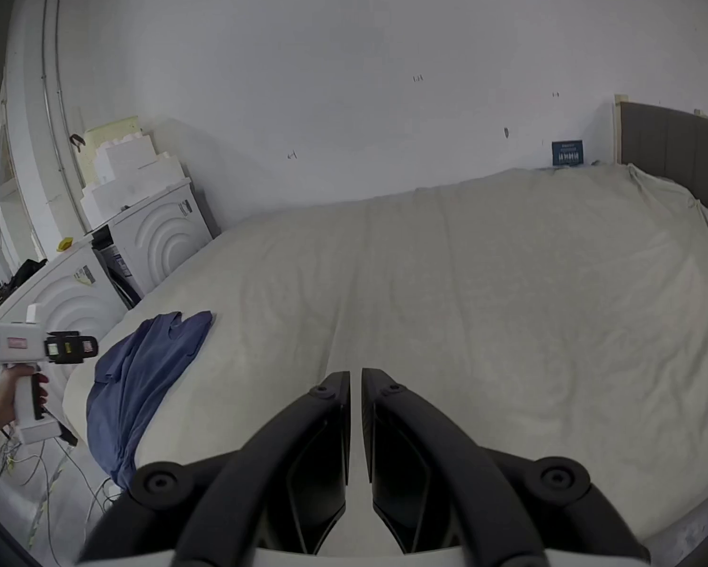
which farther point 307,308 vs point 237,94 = point 237,94
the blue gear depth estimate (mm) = no blue gear visible
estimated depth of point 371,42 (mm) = 803
